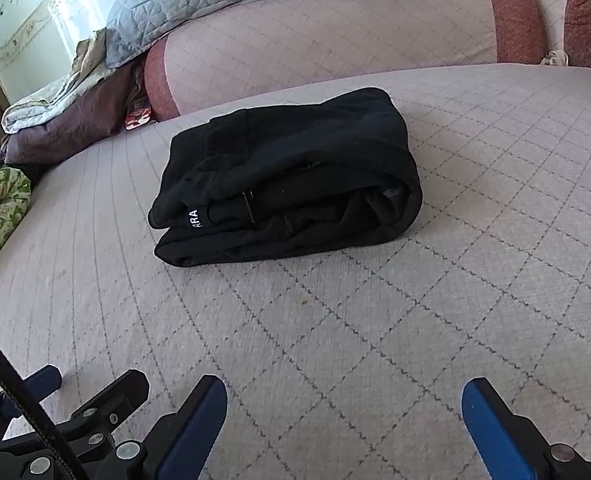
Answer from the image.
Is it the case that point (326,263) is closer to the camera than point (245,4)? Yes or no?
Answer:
yes
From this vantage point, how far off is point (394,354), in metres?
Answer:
around 0.153 m
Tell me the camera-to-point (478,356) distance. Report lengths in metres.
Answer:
around 0.136 m
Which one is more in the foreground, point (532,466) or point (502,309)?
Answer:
point (532,466)
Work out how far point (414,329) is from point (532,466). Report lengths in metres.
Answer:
around 0.109 m
